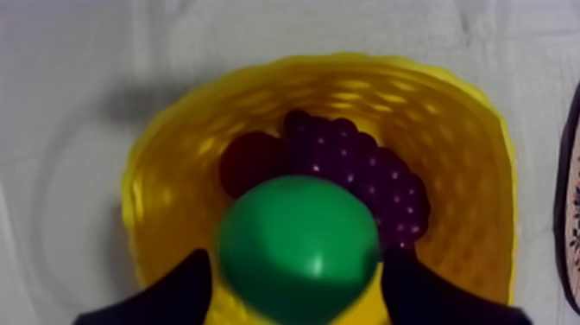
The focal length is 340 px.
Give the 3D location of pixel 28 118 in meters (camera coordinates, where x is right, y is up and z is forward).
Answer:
(-0.294, 0.052, 0.287)

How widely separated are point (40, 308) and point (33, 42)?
0.328 metres

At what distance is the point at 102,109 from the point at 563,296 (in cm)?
49.8

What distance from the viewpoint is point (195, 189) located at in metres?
0.215

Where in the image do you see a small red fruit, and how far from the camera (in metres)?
(245, 160), 0.222 metres

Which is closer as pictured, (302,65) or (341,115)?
(302,65)

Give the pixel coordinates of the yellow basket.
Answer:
[470,121]

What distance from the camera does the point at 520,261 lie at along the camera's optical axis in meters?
0.244

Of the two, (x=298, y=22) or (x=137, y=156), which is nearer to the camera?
(x=137, y=156)

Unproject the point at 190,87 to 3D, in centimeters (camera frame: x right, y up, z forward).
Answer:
(-8.2, 6.4, 26.2)

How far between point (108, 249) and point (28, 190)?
0.131 meters

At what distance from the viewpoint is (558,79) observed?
0.739ft

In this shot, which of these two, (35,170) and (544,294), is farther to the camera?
(35,170)

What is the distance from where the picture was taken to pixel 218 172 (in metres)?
0.227

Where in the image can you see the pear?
(298, 247)

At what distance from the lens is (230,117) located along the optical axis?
7.96 inches

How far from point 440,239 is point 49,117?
37.6 cm

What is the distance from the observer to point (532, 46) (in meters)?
0.226

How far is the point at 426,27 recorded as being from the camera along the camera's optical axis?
235mm

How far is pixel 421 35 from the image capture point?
236 millimetres
